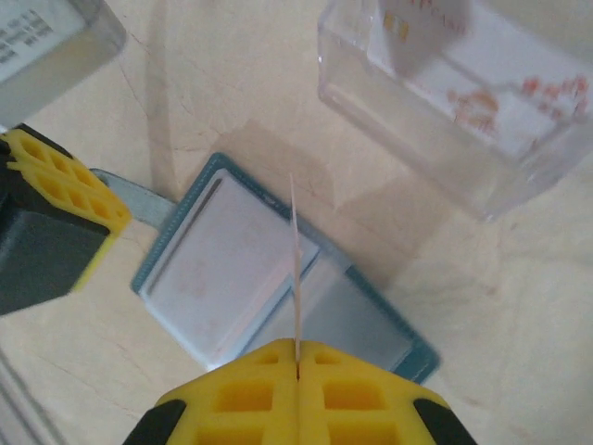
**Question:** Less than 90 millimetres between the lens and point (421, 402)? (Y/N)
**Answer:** Y

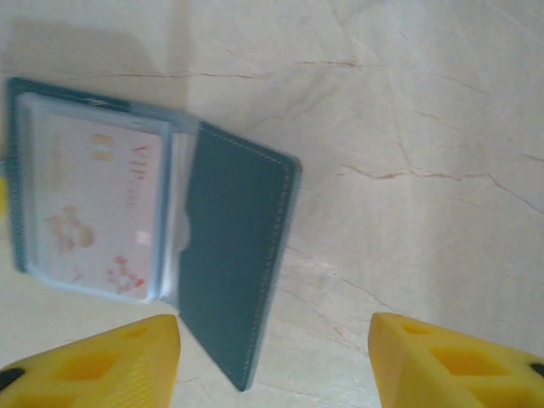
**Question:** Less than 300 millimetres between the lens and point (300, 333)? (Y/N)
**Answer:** Y

